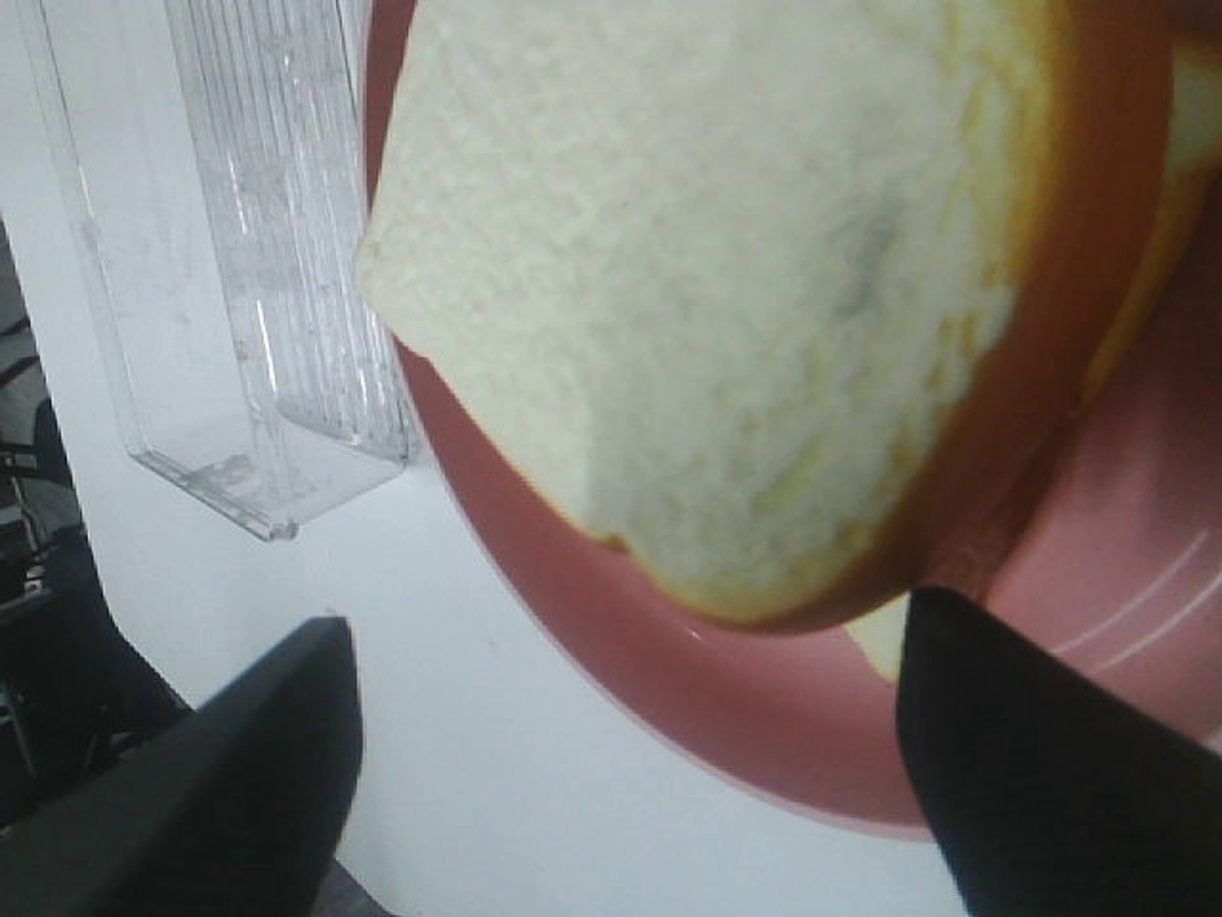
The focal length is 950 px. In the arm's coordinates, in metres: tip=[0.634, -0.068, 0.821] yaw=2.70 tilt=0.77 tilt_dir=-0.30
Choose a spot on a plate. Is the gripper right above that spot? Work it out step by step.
Plate: at (1114, 572)
Where the gripper would land: (908, 457)
Offset right in the image ~ 0.037 m
Offset up in the image ~ -0.005 m
Image right, in the arm's axes = (cos(yaw), sin(yaw)) = (cos(2.70), sin(2.70)) = (-0.904, 0.427)
Image up, in the arm's axes = (-sin(yaw), cos(yaw)) = (-0.427, -0.904)
Move = offset right * image right + offset up * image up = 0.037 * (-0.904, 0.427) + (-0.005) * (-0.427, -0.904) = (-0.031, 0.020) m
Goal = tip + move = (0.634, -0.068) + (-0.031, 0.020) = (0.603, -0.048) m
Distance to move = sqrt((-0.031)**2 + 0.020**2) = 0.037 m
Lined up (within 0.02 m)? 0.037 >= 0.02, so no
